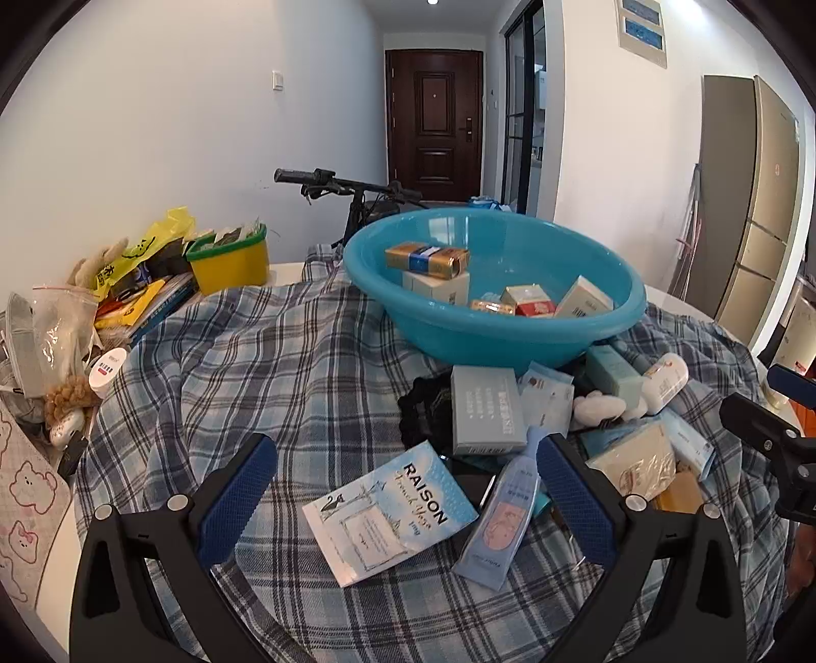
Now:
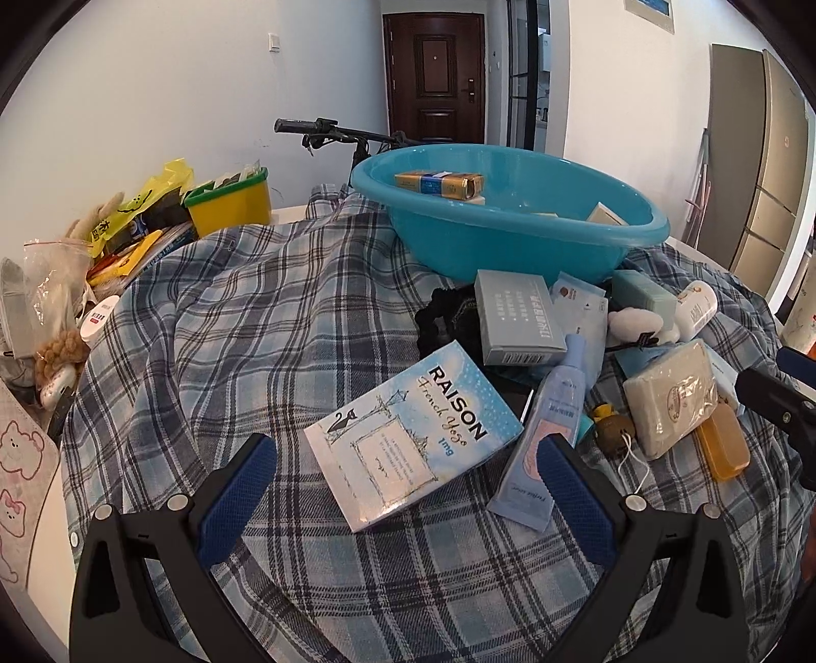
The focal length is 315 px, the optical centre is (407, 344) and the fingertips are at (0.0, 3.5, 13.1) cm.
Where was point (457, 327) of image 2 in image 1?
[434, 415]
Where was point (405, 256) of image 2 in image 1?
[393, 330]
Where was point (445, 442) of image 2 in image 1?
[414, 525]
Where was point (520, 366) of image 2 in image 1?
[485, 455]
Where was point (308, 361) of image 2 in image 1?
[303, 441]
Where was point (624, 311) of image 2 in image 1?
[589, 396]
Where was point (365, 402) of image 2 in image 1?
[351, 489]
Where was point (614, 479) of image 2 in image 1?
[566, 547]
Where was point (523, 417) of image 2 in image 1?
[482, 501]
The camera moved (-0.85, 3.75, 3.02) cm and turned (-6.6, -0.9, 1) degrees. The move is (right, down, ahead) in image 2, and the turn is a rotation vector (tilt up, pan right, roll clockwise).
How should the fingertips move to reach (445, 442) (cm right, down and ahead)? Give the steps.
Same point in image 1: (414, 525)
Lens distortion: too large to triangulate
Estimated depth ≈ 12.9 cm
Right of the camera ≈ 1.6 cm
Down from the camera ≈ 4.2 cm
From the fingertips = (right, down, depth) - fingertips = (1.6, 4.2, 12.9) - (0.0, 3.5, 13.1) = (1.6, 0.7, -0.2) cm
Is that point where the fingertips would close? yes
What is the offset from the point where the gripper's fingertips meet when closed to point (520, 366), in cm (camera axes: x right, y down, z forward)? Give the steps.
Same point in image 1: (485, 455)
Lens distortion: too large to triangulate
Estimated depth ≈ 18.5 cm
Right of the camera ≈ 7.0 cm
Down from the camera ≈ 1.4 cm
From the fingertips = (right, down, depth) - fingertips = (7.0, 1.4, 18.5) - (0.0, 3.5, 13.1) = (7.0, -2.1, 5.4) cm
Is that point where the fingertips would close? no
